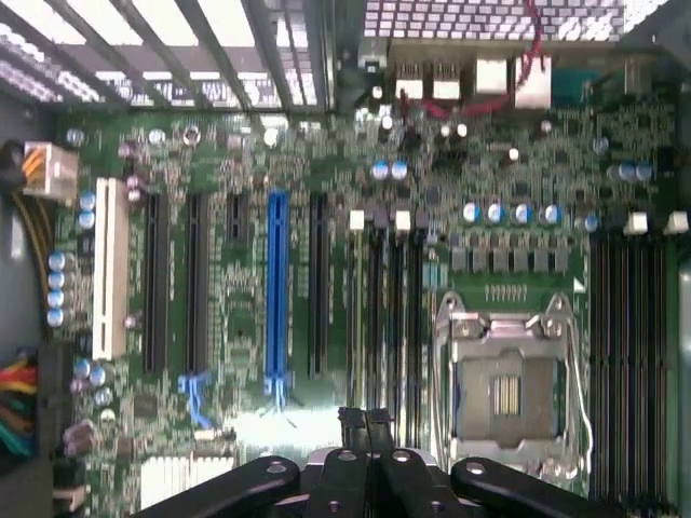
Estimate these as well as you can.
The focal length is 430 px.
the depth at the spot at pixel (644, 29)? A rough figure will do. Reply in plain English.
Depth: 7 inches.
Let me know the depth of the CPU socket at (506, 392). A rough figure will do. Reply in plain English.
8 inches or so.
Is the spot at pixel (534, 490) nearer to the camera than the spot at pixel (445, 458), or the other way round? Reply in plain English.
the spot at pixel (534, 490)
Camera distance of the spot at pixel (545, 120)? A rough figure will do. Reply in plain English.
Its depth is about 9 inches.
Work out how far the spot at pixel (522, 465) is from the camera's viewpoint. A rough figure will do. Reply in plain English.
Estimated at 8 inches.
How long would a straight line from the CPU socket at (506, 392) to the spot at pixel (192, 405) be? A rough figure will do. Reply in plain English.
About 6 inches apart.
